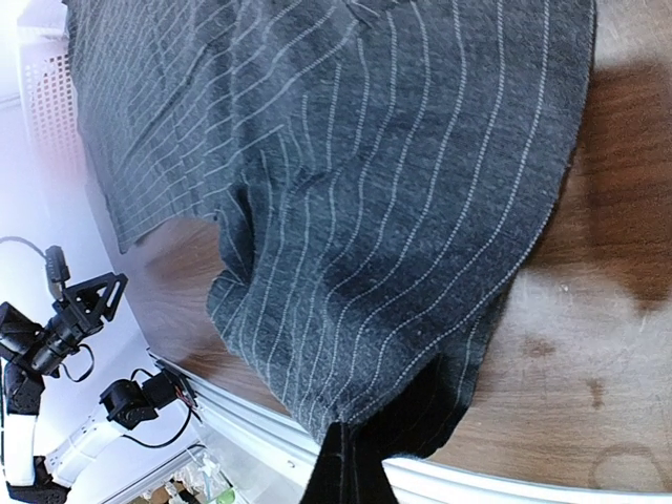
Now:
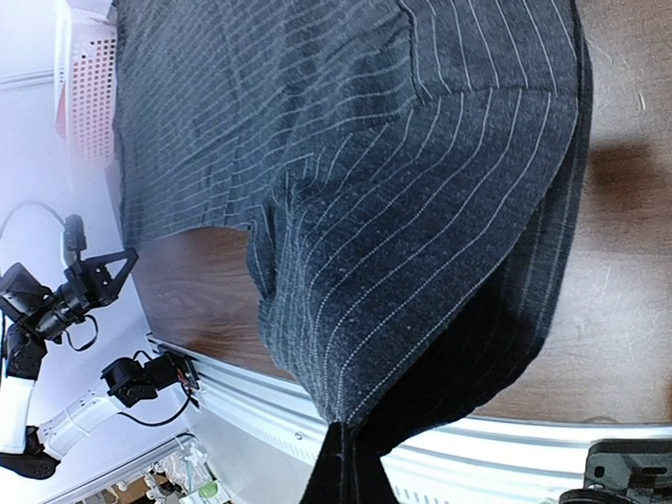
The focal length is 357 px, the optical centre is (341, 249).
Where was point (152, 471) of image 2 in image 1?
[172, 480]
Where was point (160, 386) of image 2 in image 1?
[159, 406]
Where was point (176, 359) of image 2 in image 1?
[173, 377]
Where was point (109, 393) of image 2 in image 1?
[108, 418]
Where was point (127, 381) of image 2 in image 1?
[125, 405]
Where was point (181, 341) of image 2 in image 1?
[173, 359]
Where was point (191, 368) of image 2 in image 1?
[187, 386]
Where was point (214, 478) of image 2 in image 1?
[231, 485]
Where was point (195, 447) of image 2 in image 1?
[207, 458]
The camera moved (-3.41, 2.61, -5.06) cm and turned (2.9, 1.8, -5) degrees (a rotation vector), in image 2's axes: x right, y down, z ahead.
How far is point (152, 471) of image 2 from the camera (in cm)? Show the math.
Same point in image 1: (172, 480)
Lens distortion: too large to triangulate
Depth by eye ~ 108.2 cm
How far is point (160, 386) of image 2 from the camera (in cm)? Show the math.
Same point in image 1: (159, 406)
Lens distortion: too large to triangulate
Depth by eye ~ 59.6 cm
